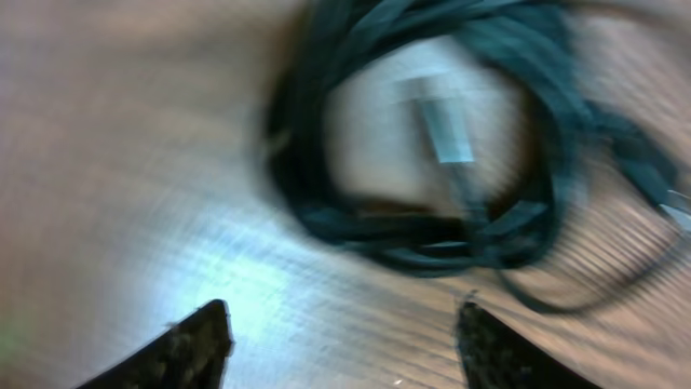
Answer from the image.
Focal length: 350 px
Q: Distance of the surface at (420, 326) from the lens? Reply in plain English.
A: I'd say 14.8 cm.
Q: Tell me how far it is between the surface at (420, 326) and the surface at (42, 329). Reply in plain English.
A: About 15.7 cm apart.
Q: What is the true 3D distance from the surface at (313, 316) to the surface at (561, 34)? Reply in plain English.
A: Around 13.7 cm, point to point.
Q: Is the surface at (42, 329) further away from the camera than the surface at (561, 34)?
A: yes
